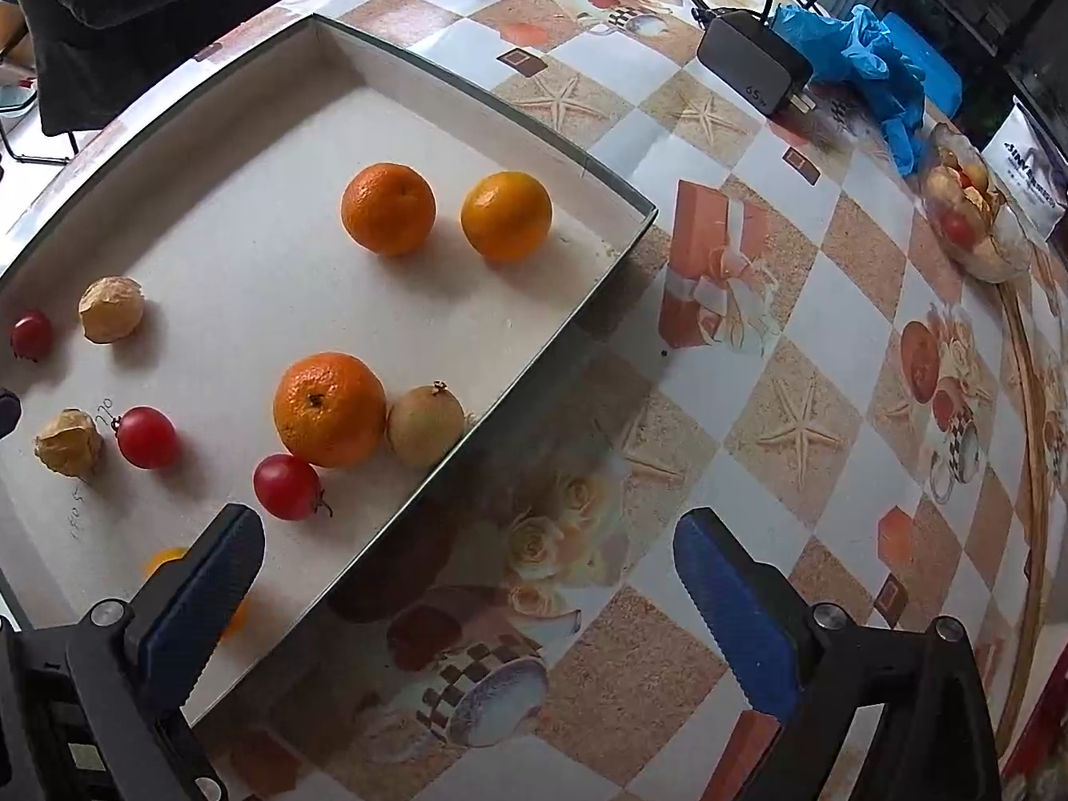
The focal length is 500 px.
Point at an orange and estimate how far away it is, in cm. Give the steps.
Pixel: (387, 204)
Opposite edges: (368, 249), (409, 167)
Size in pixels = √((409 - 368)² + (249 - 167)²) = 92 px
Actual size ≈ 3.4 cm
Depth = focal length × actual size / size in pixels = 500 × 3.4 / 92 = 18.5 cm
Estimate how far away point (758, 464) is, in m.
0.175
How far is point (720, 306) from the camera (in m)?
0.194
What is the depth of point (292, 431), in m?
0.146
